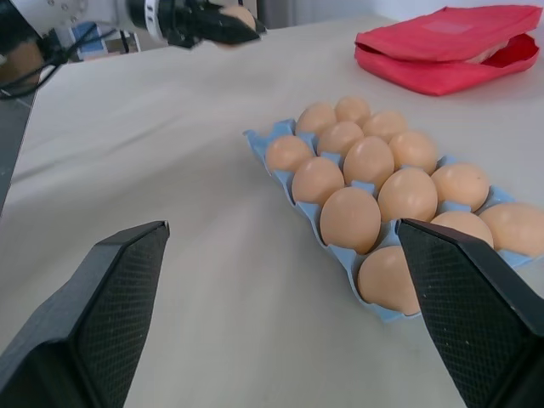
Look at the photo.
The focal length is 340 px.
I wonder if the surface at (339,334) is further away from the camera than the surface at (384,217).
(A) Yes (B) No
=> B
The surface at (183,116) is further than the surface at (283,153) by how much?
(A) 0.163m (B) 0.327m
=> A
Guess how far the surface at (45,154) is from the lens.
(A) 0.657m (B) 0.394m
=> B
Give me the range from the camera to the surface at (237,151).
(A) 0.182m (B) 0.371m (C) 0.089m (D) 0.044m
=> B
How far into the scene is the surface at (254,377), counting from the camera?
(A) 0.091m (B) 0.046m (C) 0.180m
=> C
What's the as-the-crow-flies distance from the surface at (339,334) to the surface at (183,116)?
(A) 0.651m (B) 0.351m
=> B
